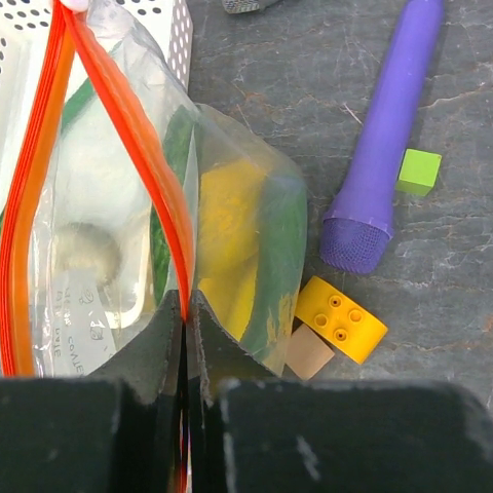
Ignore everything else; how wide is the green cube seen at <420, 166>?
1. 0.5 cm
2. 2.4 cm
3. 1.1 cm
2
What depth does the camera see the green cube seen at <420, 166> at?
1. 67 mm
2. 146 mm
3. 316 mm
3
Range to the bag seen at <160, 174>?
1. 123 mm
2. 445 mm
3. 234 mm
1
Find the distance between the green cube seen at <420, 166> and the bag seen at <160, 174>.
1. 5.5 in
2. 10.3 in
2
